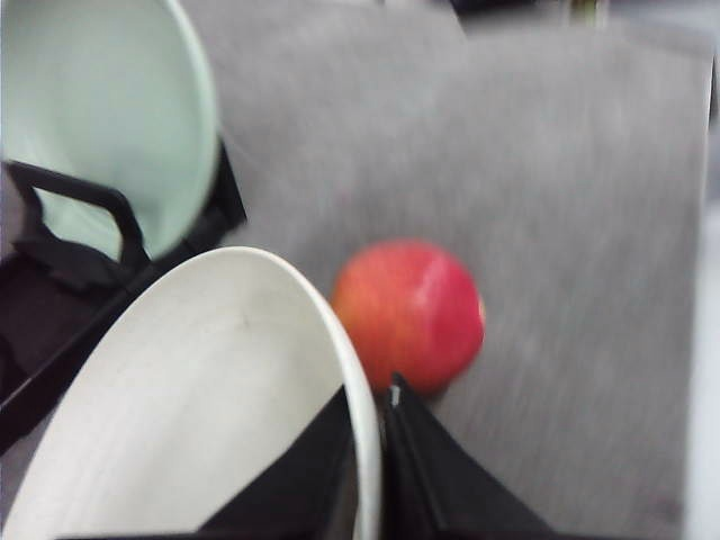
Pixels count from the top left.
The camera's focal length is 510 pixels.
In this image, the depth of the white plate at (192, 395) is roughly 20.3cm.
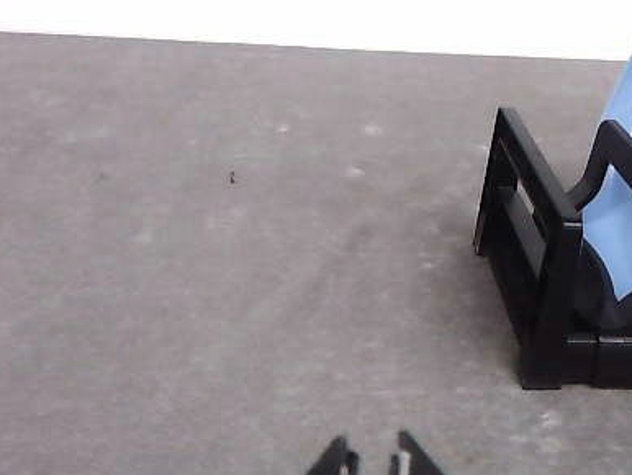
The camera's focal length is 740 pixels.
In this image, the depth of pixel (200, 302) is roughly 35.1cm.
